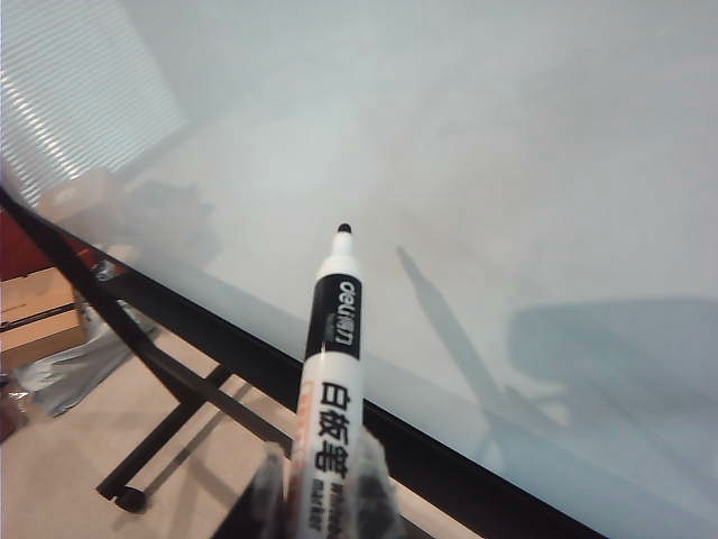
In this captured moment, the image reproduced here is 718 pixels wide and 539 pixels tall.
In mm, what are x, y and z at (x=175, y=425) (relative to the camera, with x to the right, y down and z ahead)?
(-518, 428, 1397)

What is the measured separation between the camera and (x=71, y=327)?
5.768 feet

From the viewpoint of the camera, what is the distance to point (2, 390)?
1742mm

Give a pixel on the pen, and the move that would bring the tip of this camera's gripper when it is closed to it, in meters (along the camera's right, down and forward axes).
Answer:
[331, 372], offset (0.001, -0.014, 0.016)

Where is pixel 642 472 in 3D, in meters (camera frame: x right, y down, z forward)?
(0.116, 0.086, 0.215)

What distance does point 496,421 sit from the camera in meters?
0.271

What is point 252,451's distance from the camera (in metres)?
1.328

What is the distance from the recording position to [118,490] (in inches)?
47.37

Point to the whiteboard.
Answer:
(505, 168)

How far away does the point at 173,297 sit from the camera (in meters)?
0.562

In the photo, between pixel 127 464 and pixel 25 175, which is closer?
pixel 25 175

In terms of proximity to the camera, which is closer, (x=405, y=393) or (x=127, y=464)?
(x=405, y=393)

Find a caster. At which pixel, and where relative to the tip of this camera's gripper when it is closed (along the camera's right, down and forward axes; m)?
(129, 494), offset (-0.555, 0.505, 1.130)

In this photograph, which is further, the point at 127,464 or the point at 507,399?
the point at 127,464

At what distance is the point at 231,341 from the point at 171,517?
3.231 ft

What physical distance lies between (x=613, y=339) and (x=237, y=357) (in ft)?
1.173

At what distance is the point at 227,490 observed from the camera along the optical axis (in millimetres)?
1259

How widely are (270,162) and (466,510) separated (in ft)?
0.775

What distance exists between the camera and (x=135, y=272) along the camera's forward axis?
0.620 meters

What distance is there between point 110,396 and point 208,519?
63.1 cm
